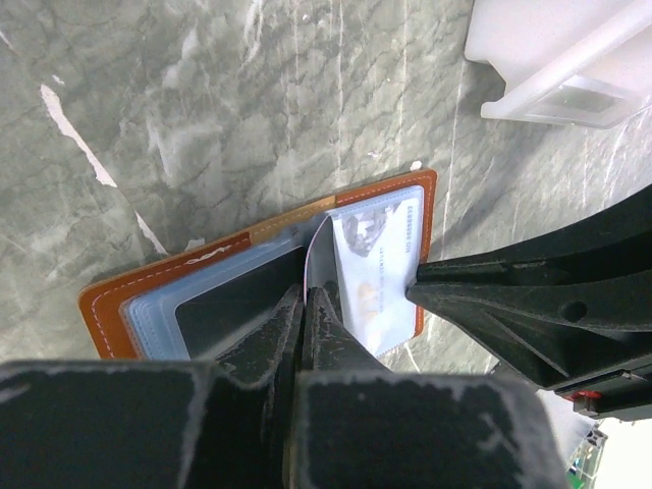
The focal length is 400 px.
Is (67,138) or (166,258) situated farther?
(166,258)

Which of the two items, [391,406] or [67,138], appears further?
[67,138]

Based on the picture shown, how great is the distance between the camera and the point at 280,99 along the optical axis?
141mm

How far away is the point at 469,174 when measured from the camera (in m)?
0.222

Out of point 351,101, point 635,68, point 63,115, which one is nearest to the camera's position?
point 63,115

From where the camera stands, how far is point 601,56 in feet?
0.455

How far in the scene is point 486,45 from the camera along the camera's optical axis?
17.4 centimetres

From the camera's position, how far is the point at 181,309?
0.130 meters

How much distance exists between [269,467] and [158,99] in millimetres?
104

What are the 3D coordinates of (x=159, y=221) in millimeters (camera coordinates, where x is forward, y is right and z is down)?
(131, -54, -8)

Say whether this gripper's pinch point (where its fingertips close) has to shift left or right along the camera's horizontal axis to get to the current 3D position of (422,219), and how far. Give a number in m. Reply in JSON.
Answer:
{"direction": "right", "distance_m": 0.047}

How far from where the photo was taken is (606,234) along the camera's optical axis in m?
0.150

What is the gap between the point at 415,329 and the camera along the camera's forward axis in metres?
0.234

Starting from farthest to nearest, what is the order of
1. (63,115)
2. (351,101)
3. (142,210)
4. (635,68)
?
(635,68) > (351,101) > (142,210) > (63,115)

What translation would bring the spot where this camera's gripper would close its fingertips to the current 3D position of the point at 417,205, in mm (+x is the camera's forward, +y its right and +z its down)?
(38, 42, -38)

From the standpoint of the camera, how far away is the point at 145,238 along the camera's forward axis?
130 millimetres

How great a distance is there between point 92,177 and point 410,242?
0.136 meters

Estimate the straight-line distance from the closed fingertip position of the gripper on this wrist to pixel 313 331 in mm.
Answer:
52

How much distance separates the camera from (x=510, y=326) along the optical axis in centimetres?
18.0

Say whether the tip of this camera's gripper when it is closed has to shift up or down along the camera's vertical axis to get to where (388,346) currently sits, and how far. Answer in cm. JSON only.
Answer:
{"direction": "down", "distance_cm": 3.6}

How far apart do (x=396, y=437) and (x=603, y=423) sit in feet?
3.008

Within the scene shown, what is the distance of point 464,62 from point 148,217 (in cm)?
15.8

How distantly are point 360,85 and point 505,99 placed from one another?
6.0 centimetres

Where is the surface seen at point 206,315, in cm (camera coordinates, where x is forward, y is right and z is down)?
(13.6, -4.1, 2.3)

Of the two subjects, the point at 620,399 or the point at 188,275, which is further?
the point at 620,399

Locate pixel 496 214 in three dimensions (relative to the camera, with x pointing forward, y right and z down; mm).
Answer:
(255, 110, -21)

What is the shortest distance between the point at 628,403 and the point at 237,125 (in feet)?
0.617
